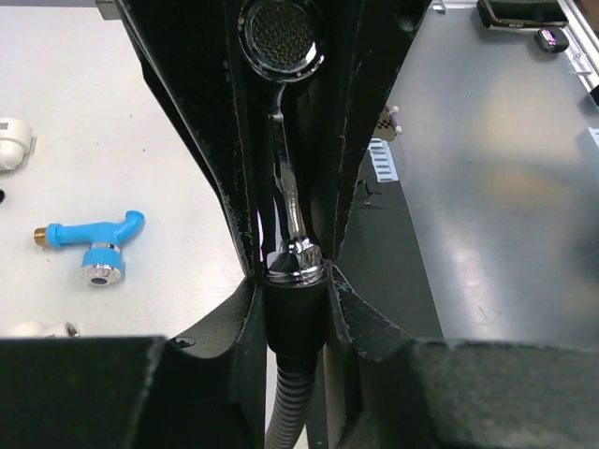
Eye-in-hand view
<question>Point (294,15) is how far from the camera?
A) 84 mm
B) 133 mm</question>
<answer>A</answer>
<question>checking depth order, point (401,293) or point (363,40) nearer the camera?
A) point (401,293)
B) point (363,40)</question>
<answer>B</answer>
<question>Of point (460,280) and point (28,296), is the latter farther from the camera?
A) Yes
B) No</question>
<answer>B</answer>
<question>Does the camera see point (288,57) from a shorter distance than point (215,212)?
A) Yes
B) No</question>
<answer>A</answer>
